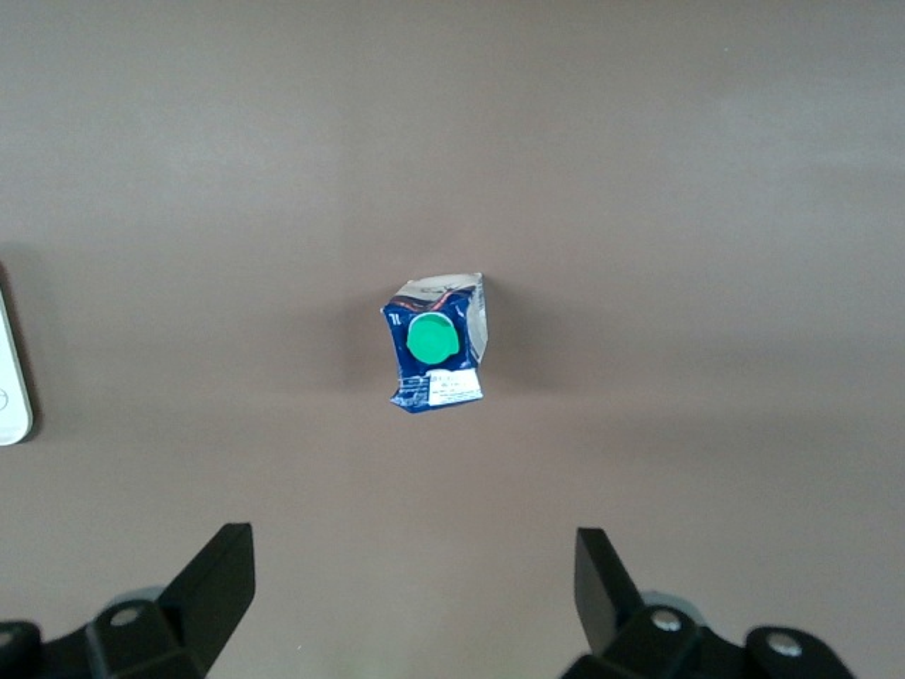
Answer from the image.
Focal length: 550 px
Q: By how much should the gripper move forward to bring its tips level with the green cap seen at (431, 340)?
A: ~20.3 centimeters.
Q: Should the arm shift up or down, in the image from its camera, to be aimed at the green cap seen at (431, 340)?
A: Up.
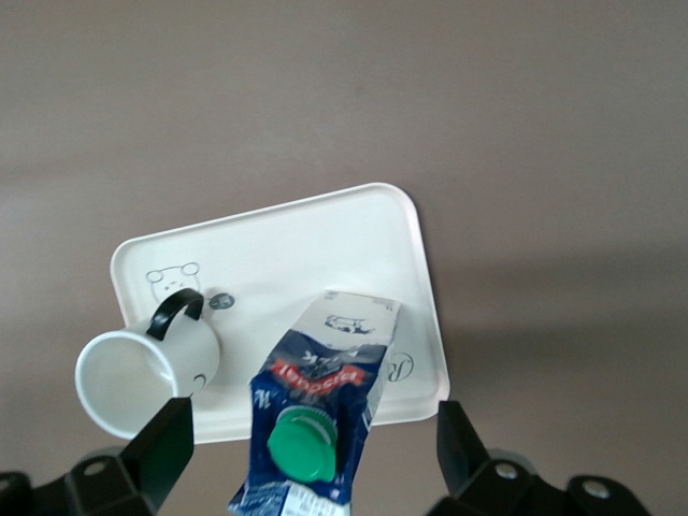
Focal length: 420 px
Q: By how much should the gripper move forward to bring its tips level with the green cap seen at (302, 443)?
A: ~2.5 centimeters.
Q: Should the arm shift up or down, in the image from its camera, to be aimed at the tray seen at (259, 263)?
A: Up.
